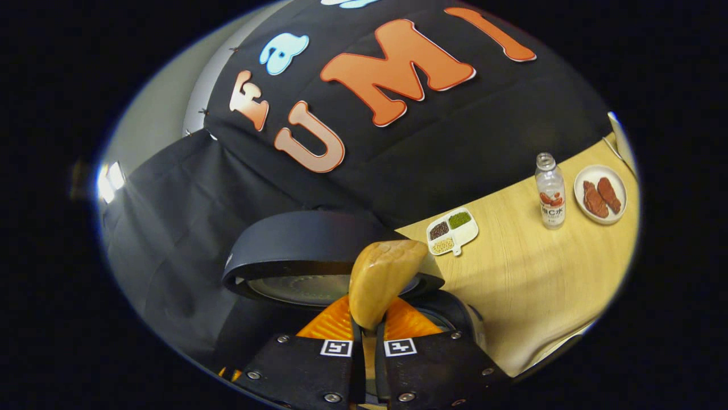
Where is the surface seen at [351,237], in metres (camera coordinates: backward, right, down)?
(-0.109, -0.009, 0.020)

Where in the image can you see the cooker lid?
(318, 256)

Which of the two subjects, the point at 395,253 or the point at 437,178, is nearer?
the point at 395,253

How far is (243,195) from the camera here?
0.74 metres

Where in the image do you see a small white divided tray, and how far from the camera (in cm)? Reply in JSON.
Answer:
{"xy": [453, 230], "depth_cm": 52.3}

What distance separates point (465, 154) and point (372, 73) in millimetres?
396

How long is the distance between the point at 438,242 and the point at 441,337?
20.15 inches

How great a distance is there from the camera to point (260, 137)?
2.201ft

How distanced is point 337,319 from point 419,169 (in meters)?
0.58

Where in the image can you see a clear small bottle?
(550, 193)

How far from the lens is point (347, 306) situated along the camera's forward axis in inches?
4.22

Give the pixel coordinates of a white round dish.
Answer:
[600, 193]

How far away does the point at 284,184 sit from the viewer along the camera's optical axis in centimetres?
81.8

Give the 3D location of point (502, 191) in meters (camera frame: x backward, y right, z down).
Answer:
(-0.482, 0.456, -0.063)

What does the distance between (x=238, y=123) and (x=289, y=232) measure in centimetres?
91.8

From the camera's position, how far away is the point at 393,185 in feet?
2.21

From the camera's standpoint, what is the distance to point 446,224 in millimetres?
571

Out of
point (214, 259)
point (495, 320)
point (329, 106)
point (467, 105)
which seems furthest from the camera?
point (214, 259)

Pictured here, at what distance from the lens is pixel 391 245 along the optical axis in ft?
0.29

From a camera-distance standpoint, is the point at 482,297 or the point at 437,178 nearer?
the point at 482,297

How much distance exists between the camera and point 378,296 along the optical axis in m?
0.08

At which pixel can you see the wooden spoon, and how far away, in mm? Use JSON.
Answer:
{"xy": [381, 279], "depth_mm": 80}
